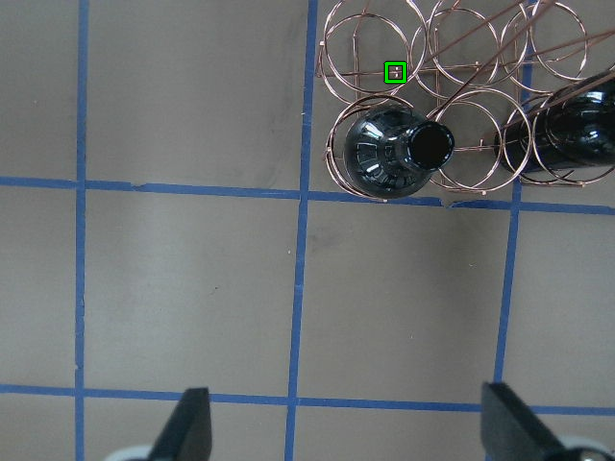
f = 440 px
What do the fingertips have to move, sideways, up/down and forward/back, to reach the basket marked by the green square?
right: 79mm, up: 198mm, forward: 337mm
